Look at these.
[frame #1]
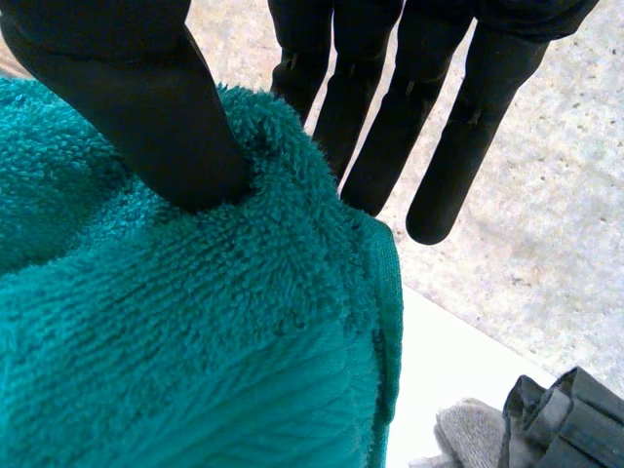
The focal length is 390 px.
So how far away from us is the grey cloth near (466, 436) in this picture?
32.1 centimetres
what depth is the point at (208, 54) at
77.0 centimetres
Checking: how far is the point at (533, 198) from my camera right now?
60.3 centimetres
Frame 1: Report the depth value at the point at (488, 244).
63.7 centimetres
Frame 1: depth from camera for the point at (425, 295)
68.6 centimetres
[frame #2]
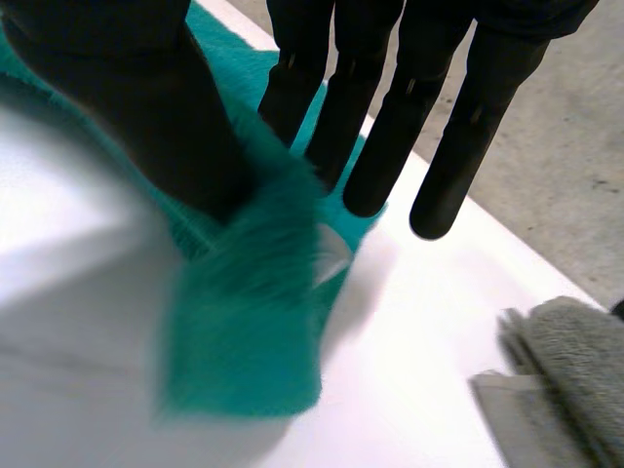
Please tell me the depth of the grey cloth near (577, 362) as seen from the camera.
17.6 centimetres
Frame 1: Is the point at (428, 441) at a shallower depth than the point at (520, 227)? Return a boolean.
true
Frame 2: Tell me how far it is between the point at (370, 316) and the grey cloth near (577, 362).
9.9 centimetres
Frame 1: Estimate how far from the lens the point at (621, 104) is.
54.1 centimetres
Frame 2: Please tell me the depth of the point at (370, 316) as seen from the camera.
17.3 centimetres
